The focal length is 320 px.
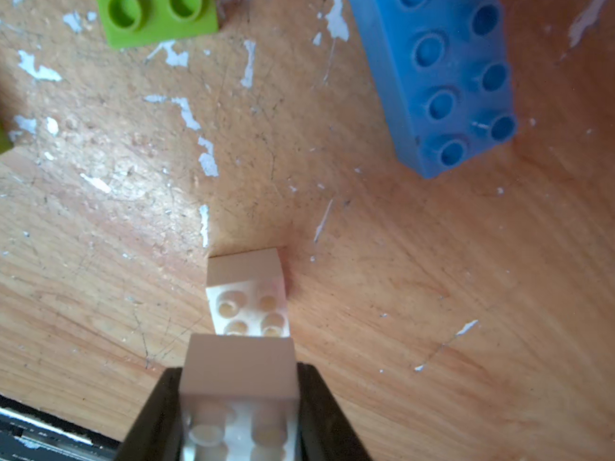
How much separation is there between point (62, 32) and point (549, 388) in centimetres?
30.7

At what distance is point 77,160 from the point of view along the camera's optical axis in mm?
104

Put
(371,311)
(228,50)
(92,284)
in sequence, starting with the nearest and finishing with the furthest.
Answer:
(228,50) < (92,284) < (371,311)

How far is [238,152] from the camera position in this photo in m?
0.12

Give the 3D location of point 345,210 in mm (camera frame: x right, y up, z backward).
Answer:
(15, 9, -143)

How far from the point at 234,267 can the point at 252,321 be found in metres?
0.02

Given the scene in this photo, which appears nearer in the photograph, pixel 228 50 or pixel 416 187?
pixel 228 50

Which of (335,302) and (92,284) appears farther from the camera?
(335,302)

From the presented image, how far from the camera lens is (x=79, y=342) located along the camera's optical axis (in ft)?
0.47

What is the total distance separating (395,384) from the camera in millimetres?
208

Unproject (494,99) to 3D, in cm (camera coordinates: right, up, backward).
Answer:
(5.7, 3.9, -11.3)

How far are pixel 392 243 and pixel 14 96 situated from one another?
0.16 meters

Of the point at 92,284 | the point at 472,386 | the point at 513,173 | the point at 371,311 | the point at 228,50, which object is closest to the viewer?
the point at 228,50

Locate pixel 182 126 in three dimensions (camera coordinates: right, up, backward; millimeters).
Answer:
(-46, 36, -109)

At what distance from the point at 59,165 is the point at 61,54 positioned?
0.04 metres

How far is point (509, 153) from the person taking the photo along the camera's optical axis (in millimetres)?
149

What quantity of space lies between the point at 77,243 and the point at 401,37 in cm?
13.9

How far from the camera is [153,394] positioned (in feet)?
0.25

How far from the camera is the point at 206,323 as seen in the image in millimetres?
156

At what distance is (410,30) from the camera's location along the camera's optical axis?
9.6cm

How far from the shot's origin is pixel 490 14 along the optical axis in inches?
3.89

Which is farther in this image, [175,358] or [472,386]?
[472,386]

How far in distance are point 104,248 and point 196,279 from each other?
4.2cm
